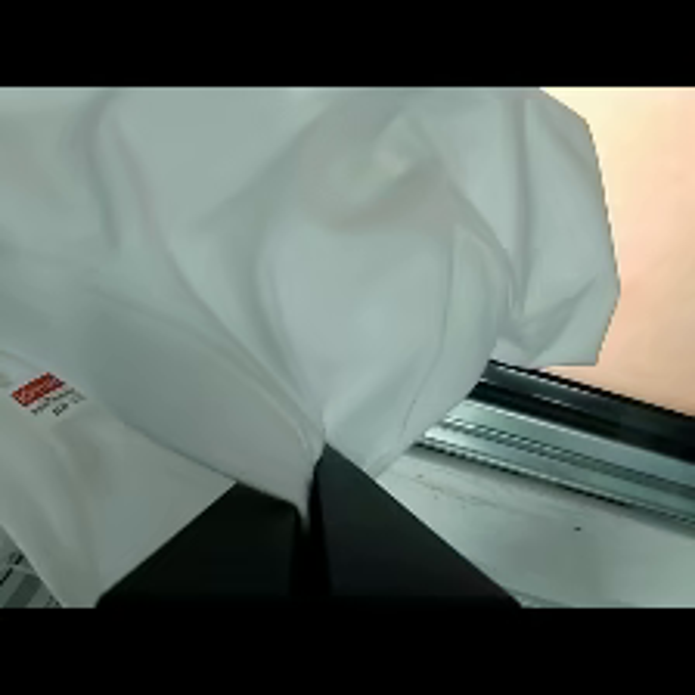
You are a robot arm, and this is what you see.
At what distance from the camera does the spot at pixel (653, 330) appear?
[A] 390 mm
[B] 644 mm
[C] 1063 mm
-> A
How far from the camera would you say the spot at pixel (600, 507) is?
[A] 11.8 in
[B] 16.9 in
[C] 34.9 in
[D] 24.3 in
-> B
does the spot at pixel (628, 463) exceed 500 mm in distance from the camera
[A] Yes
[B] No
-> B
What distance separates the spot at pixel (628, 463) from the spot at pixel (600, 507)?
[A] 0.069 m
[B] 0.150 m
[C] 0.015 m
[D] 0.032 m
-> D
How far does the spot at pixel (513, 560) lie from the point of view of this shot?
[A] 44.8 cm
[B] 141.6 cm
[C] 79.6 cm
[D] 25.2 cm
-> A
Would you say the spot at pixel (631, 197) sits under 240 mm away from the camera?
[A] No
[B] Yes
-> A
